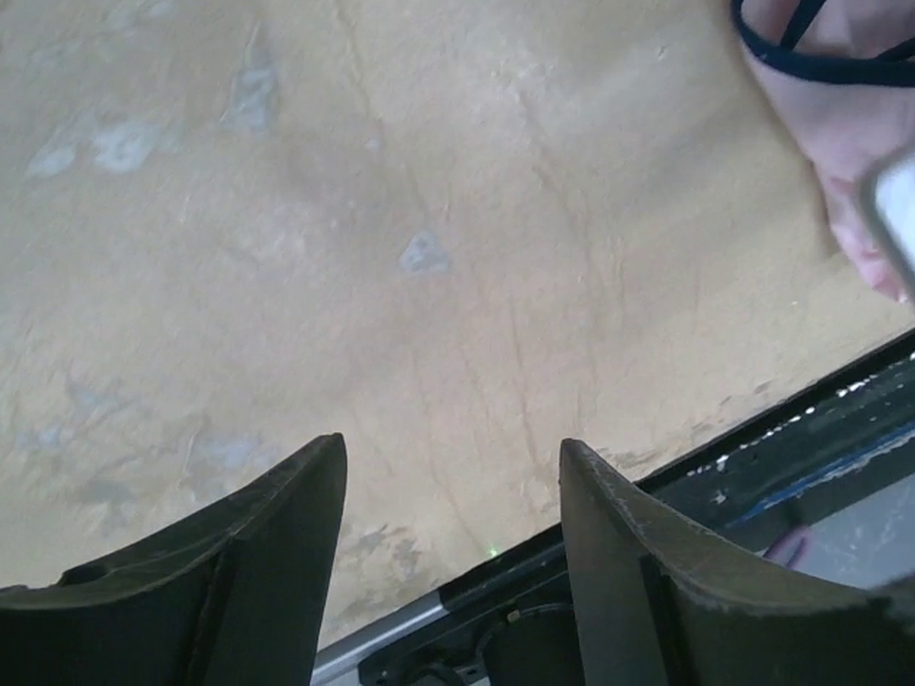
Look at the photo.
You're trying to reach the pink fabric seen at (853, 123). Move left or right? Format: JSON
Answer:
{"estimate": "right"}
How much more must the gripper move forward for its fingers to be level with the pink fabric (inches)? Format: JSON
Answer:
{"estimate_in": 4.9}
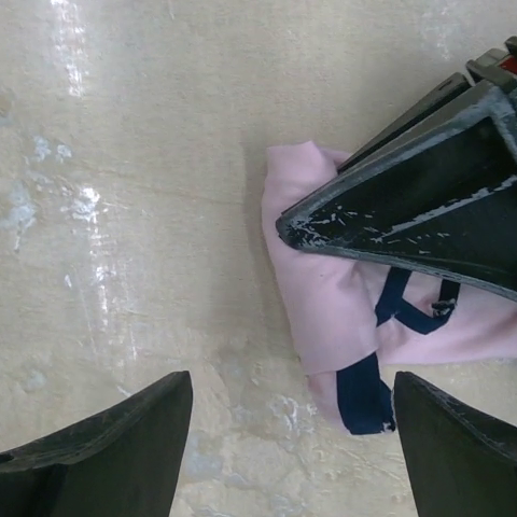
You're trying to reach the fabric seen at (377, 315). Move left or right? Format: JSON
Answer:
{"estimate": "right"}
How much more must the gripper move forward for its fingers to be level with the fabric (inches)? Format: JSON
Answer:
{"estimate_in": 1.7}
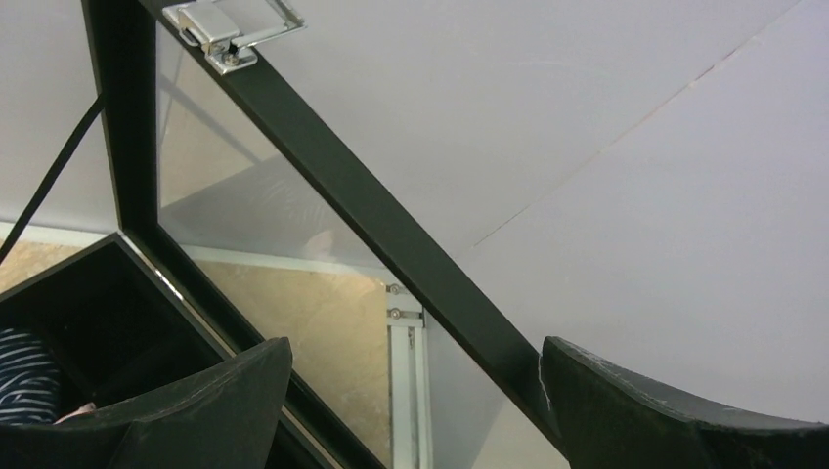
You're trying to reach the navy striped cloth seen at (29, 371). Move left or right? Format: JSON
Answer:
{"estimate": "left"}
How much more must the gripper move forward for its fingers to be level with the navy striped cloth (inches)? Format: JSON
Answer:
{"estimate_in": 3.0}
